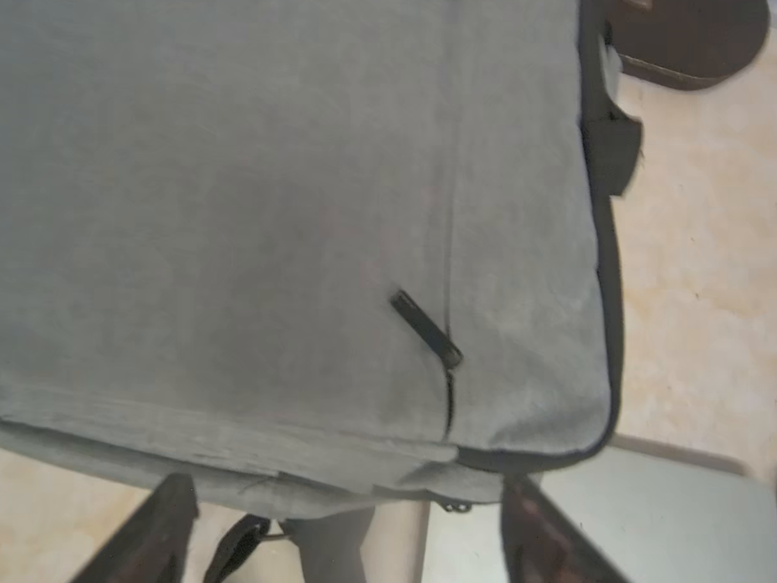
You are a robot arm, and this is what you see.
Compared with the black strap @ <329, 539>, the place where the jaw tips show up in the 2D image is higher.
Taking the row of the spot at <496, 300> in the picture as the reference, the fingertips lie below it.
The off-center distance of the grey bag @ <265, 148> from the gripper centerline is 1.1 inches left.
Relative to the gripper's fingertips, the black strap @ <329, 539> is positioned 0.1 inches right, 6.2 inches down and 2.9 inches forward.
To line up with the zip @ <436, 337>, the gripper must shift right.
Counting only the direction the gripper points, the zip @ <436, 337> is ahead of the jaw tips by 3.0 inches.
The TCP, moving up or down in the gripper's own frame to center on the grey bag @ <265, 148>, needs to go 1.3 inches up.
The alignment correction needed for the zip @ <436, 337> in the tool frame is 1.8 inches right and 1.1 inches down.
